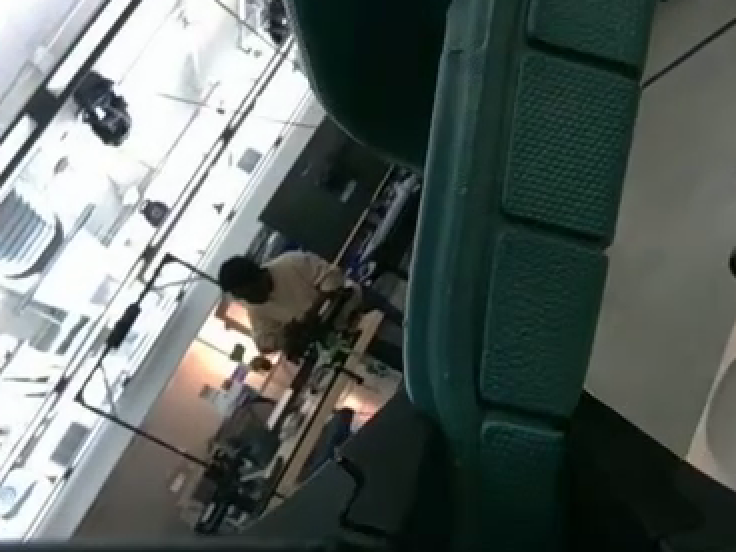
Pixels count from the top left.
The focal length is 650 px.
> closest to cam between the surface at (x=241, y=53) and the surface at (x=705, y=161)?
The surface at (x=705, y=161).
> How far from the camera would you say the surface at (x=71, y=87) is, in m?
2.60 meters.
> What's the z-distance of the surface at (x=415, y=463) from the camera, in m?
0.07 meters.
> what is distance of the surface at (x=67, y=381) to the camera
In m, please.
4.39 meters.
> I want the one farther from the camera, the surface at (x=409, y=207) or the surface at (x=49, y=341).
The surface at (x=49, y=341).
